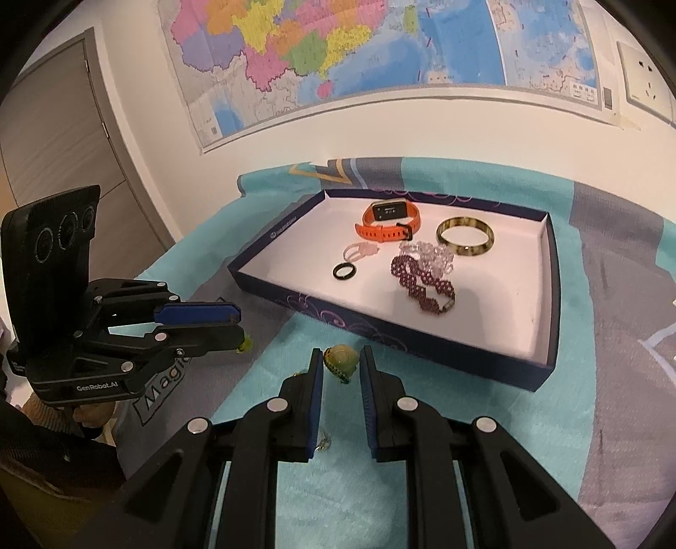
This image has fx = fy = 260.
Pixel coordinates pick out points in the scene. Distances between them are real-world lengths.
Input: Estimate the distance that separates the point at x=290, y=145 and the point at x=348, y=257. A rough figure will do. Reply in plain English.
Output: Estimated: 340 mm.
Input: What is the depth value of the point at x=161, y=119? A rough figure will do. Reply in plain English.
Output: It's roughly 626 mm from the lens.
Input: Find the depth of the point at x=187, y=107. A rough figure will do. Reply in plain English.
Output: About 519 mm from the camera.
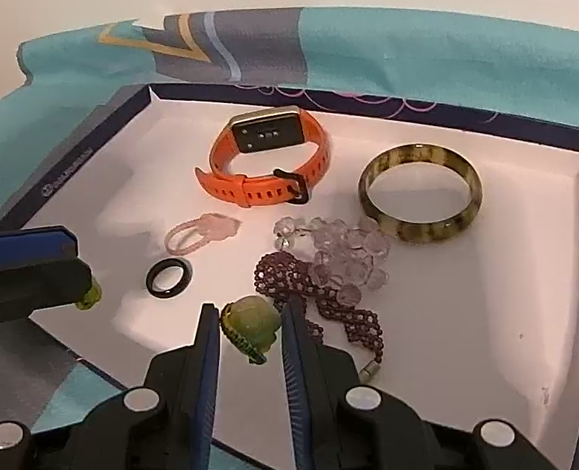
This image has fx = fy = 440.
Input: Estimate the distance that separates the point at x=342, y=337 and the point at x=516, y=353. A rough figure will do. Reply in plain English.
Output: Estimated: 70 mm.
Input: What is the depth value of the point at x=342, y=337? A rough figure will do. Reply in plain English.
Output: It's roughly 171 mm from the lens.
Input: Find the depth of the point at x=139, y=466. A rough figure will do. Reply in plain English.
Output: About 67 mm from the camera.
